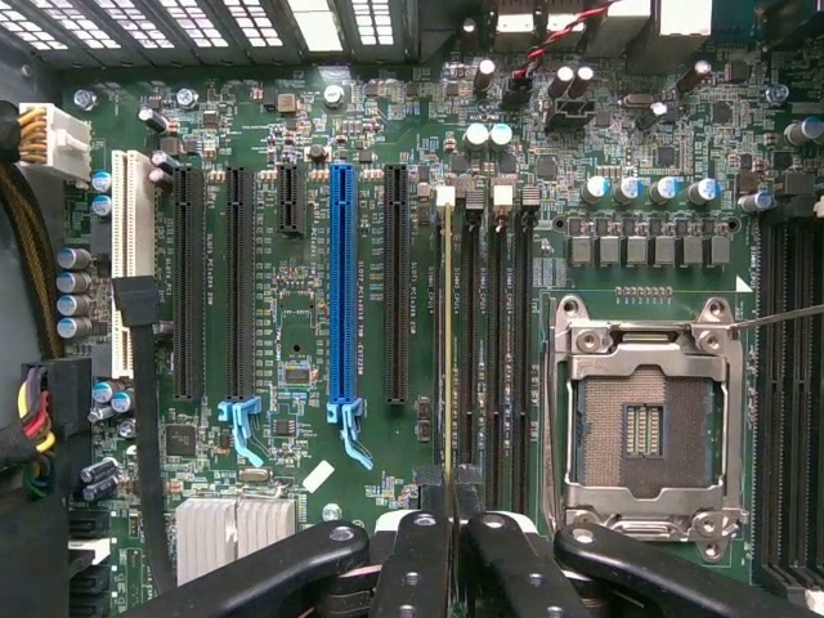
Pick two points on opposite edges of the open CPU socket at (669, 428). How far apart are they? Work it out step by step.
Physical span ≈ 6.8 cm
Edge pixels: (566, 430), (741, 427)
Span in the image = √((741 − 566)² + (430 − 427)²) = 175 px
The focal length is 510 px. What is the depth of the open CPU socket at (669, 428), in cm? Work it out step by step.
Depth = focal length × physical span ÷ span in the image = 510 × 6.8 ÷ 175 = 19.8 cm
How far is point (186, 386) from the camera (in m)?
0.197
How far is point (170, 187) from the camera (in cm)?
19.7
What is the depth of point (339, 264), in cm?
19.3
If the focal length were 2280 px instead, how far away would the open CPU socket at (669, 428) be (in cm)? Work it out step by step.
Depth = focal length × physical span ÷ span in the image = 2280 × 6.8 ÷ 175 = 88.6 cm
